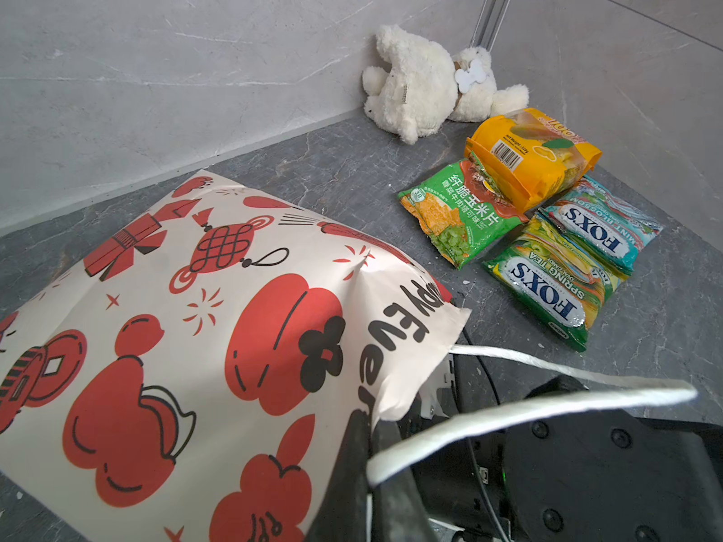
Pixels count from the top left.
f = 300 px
- So how far away from us is the surface at (66, 94) in this picture?
- around 32.6 cm
- From where this photo was taken, how far away is the surface at (293, 324)?
- around 14.1 cm
- So how far away from us is the surface at (402, 203) in this picture?
- around 41.4 cm
